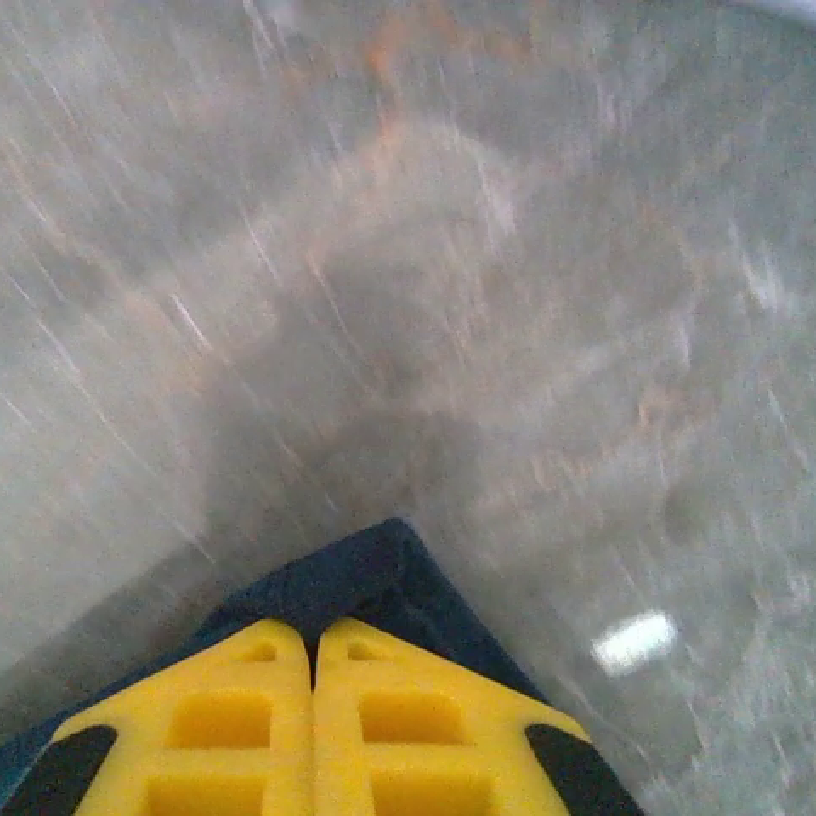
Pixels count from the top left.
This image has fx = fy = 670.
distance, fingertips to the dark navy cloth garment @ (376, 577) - 1.1 inches
